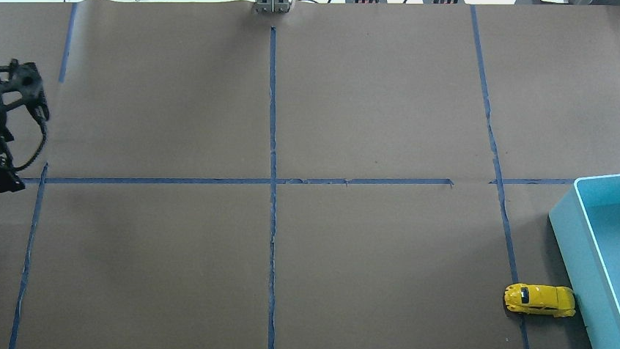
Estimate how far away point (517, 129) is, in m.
0.94
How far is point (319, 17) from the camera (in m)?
1.03
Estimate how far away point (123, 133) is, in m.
0.93
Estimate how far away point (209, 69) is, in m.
0.98
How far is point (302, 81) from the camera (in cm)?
97.6
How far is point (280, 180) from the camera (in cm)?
89.7
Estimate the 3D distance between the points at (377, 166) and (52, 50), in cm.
66.0
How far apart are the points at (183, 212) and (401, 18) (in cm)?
58.9
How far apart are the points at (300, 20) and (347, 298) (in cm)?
57.3
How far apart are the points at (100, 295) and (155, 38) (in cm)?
52.4
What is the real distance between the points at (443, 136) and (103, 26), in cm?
68.9
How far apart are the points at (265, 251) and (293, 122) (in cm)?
25.7
